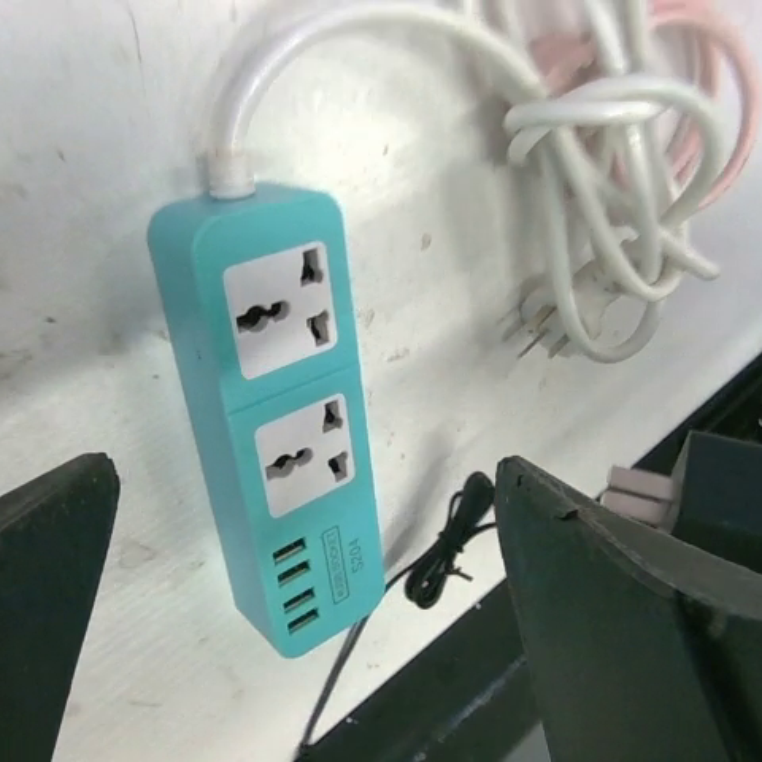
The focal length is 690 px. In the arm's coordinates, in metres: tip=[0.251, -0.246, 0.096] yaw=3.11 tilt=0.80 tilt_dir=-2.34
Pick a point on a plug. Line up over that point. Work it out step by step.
Plug: pixel (248, 253)
Spot straight below the gripper: (158, 371)
Gap right in the image ~ 0.016 m
Gap up in the image ~ 0.039 m
Image right, in the arm's axes = (cos(yaw), sin(yaw)) = (cos(3.11), sin(3.11)) = (-1.000, 0.032)
Image up, in the arm's axes = (-sin(yaw), cos(yaw)) = (-0.032, -1.000)
Move = gap right * image right + gap up * image up = 0.016 * (-1.000, 0.032) + 0.039 * (-0.032, -1.000) = (-0.017, -0.038) m
New position = tip + move = (0.251, -0.246) + (-0.017, -0.038) = (0.234, -0.284) m
Length of the move = sqrt((-0.017)**2 + (-0.038)**2) = 0.042 m
Lined up to begin with (within 0.02 m)? 0.042 >= 0.02, so no
